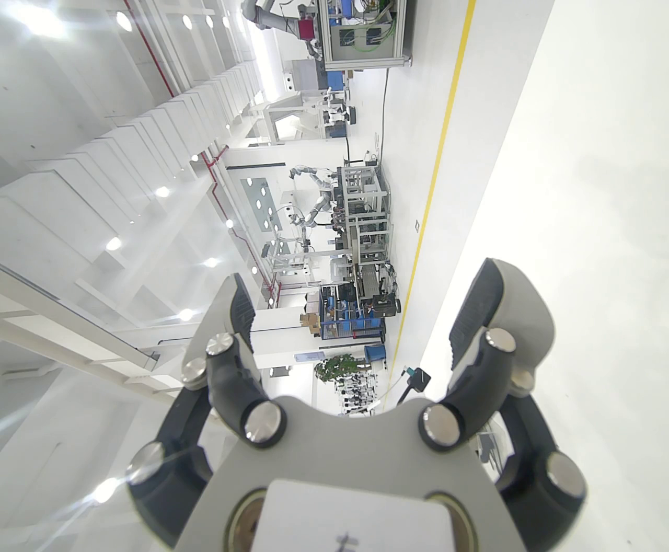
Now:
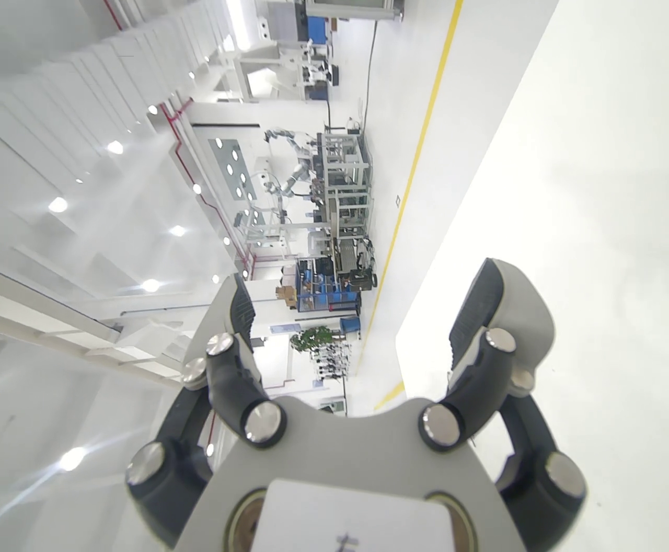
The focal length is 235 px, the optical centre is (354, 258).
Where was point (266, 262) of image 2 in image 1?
[290, 289]
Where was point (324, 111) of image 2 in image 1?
[343, 147]
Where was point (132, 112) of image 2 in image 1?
[178, 162]
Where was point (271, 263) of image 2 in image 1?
[295, 290]
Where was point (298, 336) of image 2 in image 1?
[322, 365]
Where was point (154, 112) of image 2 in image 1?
[196, 159]
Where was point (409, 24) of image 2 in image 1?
[418, 67]
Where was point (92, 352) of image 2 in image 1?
[131, 380]
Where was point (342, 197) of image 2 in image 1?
[362, 224]
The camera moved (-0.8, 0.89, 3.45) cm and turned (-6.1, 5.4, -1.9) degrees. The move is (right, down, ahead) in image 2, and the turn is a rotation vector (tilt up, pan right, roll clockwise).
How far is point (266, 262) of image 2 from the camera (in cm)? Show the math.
Match in image 1: (290, 289)
Lens distortion: small
Without the rotation = (290, 289) rotated by (6.1, -5.4, 1.9) degrees = (266, 262)
Parallax in x = 266 − 266 = 0 px, too small to triangulate
Depth by eye ≈ 684.6 cm
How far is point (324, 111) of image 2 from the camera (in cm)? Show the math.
Match in image 1: (343, 147)
Lens distortion: small
Without the rotation = (343, 147) rotated by (6.1, -5.4, 1.9) degrees = (324, 113)
Parallax in y = 113 − 111 = 2 px, too small to triangulate
Depth by eye ≈ 552.8 cm
